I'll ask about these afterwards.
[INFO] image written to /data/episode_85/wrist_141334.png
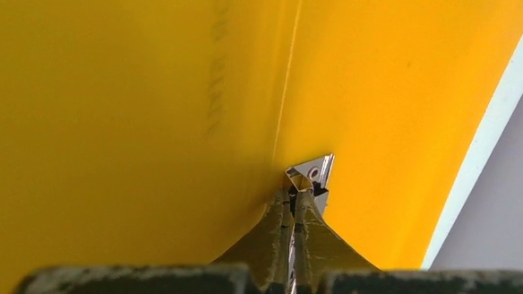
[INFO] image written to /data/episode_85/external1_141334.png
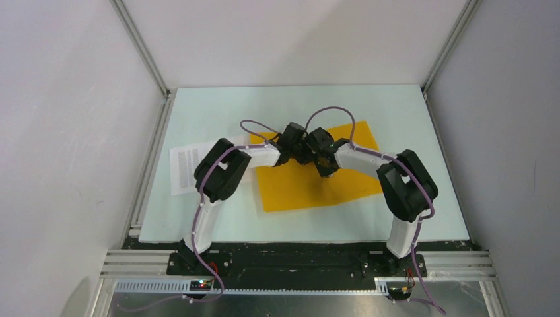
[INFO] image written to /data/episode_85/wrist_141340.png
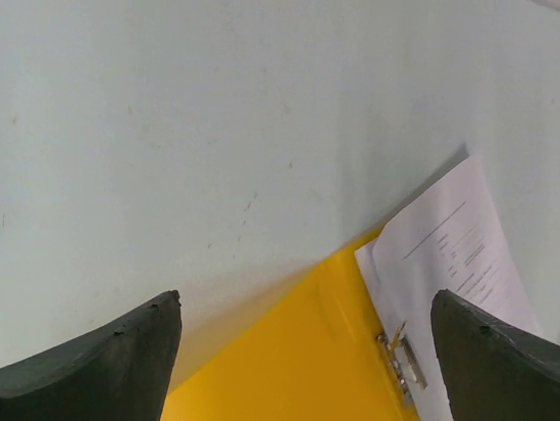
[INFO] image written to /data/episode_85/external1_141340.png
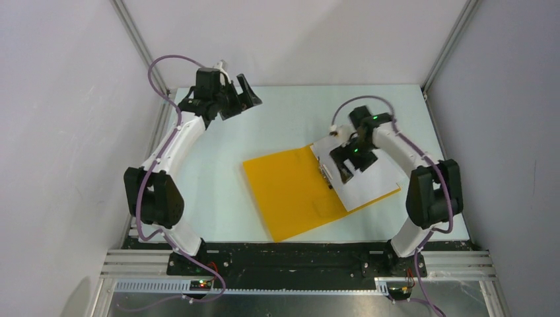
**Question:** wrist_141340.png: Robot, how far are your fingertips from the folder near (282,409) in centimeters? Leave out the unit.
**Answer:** 28.7

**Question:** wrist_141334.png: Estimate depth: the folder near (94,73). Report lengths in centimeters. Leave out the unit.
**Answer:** 8.0

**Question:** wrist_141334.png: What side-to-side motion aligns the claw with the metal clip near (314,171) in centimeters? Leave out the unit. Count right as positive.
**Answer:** 0.9

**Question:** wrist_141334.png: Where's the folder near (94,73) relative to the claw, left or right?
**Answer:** left

